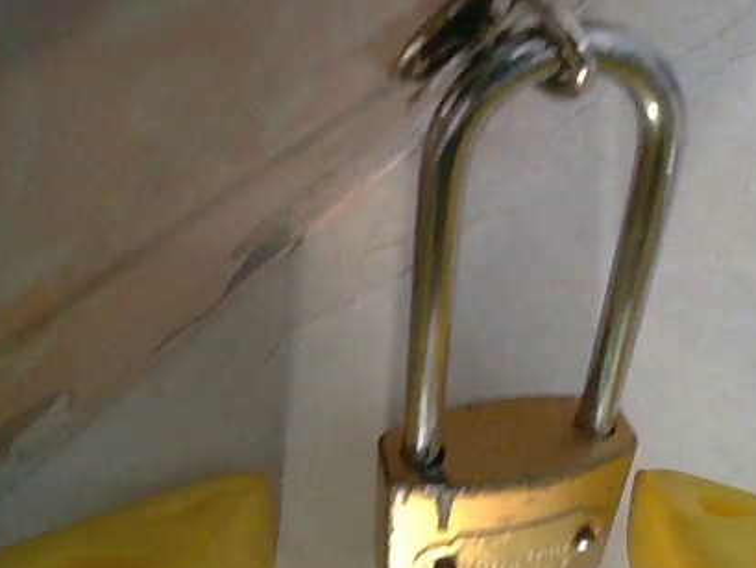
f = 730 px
Report the horizontal and vertical correction that brings the gripper in line with the brass padlock at (503, 511). Report lengths in inches. -> About 0.2 inches right and 0.4 inches up.
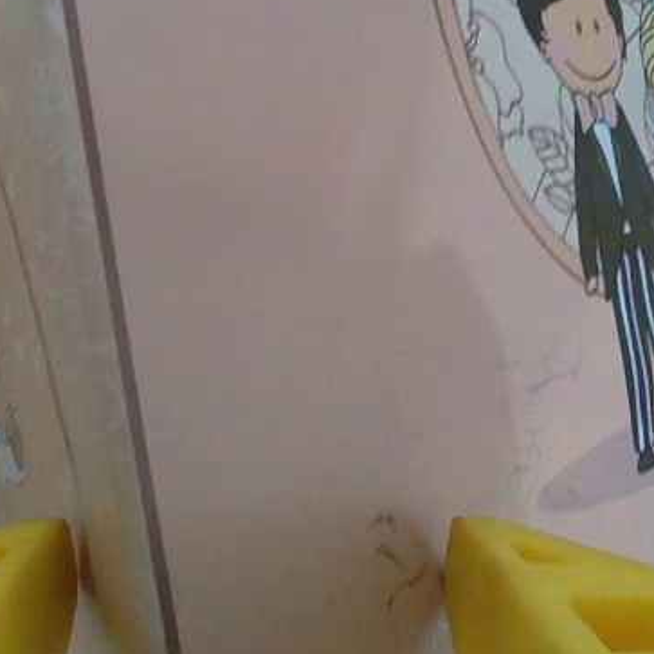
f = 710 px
Report the horizontal and vertical correction that brings the gripper in line with the pink tin at (283, 217). Report lengths in inches. -> About 0.1 inches right and 1.6 inches up.
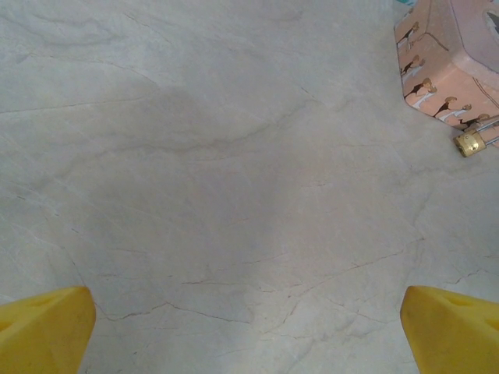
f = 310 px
Report the horizontal and vertical correction that brings the gripper in line with the pink tin at (452, 54). Report lengths in inches. -> About 9.3 inches right and 2.3 inches up.
